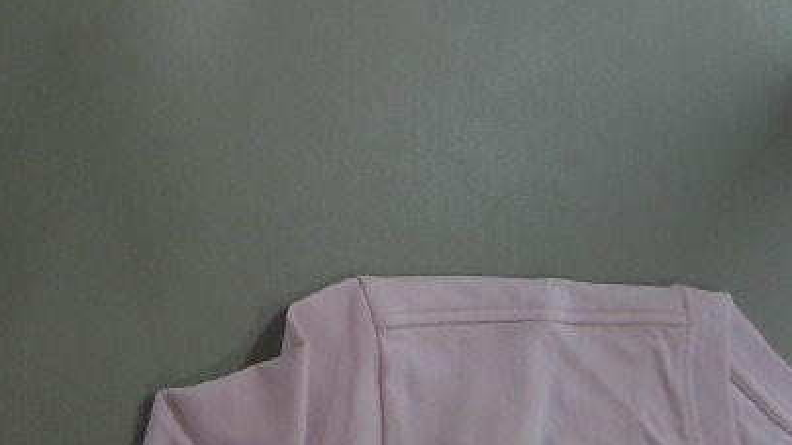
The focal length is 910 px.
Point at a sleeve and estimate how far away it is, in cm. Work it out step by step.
Position in the image: (283, 430)
Endpoints: (149, 422), (379, 414)
Apparent size = √((379 − 149)² + (422 − 414)²) = 230 px
True size ≈ 6.9 cm
Distance = focal length × true size / apparent size = 910 × 6.9 / 230 = 27.3 cm
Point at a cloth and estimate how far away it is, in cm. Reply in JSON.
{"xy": [426, 418], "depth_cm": 27.6}
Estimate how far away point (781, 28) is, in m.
0.420
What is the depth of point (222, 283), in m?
0.268
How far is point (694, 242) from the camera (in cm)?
34.7
